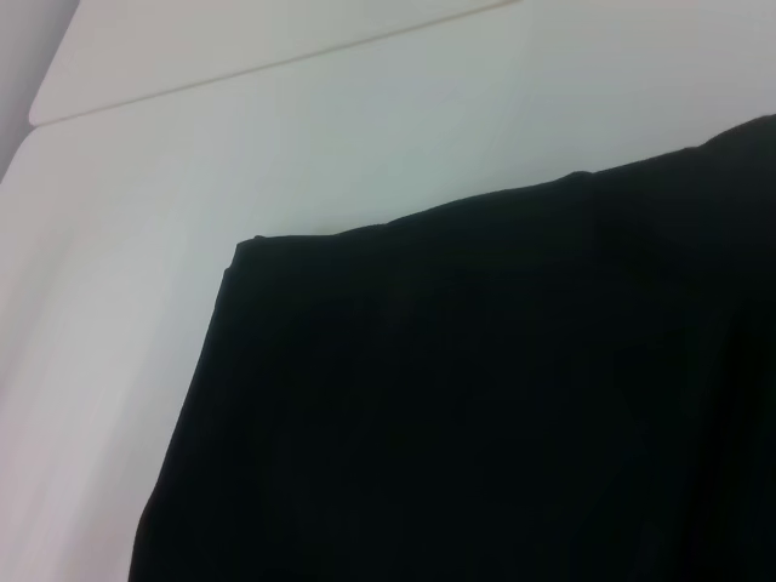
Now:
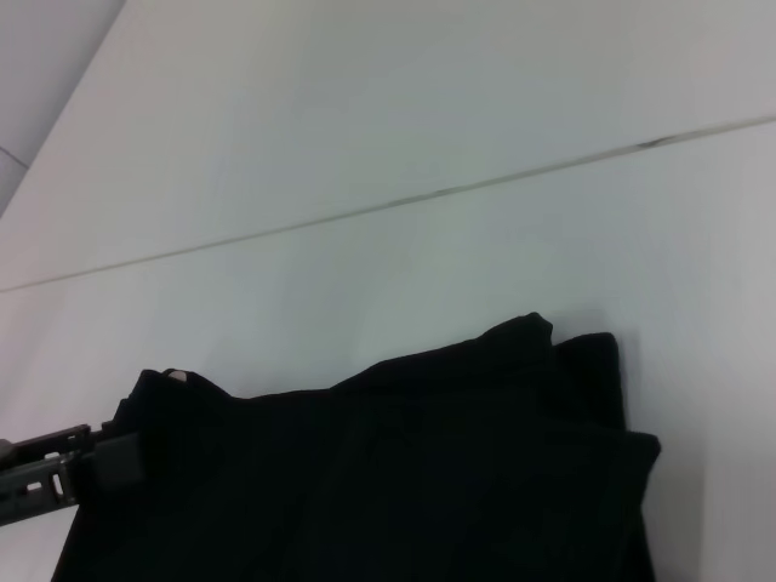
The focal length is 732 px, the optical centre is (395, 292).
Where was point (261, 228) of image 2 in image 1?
[372, 33]
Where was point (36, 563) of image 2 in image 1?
[141, 397]
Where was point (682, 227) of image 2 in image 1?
out of view
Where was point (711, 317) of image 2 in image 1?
out of view
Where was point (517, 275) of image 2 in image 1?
[732, 72]
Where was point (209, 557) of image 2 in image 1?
[348, 395]
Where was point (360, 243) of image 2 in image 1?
[505, 43]
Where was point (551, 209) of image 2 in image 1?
out of view
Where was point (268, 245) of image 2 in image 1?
[383, 53]
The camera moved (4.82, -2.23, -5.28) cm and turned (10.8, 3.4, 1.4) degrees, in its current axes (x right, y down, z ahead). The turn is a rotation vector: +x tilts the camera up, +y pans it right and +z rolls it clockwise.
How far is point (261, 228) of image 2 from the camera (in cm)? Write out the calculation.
Match in image 1: (372, 33)
Lens distortion: small
With the camera's turn undone = (372, 33) rotated by (-10.8, -3.4, -1.4) degrees = (326, 181)
Disparity in x = 326 − 261 = 65 px
Pixels from centre = 326 − 395 = -69 px
Depth = (focal length × move right − pixels from centre × move ahead) / disparity = (732 × 4.82 − (-69) × (-5.28)) / 65 = (3528.24 − 364.32) / 65 = 3163.92 / 65 = 48.7 cm
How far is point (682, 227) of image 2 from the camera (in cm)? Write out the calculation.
Match in image 1: out of view, so can't triangulate
Estimated depth ≈ 30.3 cm
